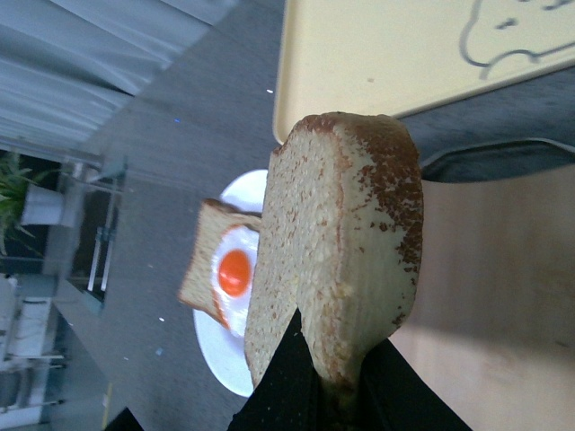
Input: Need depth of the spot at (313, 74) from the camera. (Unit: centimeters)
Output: 33.9 cm.
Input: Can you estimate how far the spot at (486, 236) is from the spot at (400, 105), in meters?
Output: 0.116 m.
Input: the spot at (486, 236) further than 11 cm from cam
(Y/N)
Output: Y.
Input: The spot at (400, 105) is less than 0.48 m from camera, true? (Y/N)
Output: Y.
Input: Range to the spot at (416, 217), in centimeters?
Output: 6.8 cm.
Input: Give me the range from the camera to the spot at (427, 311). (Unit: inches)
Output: 7.9 in.
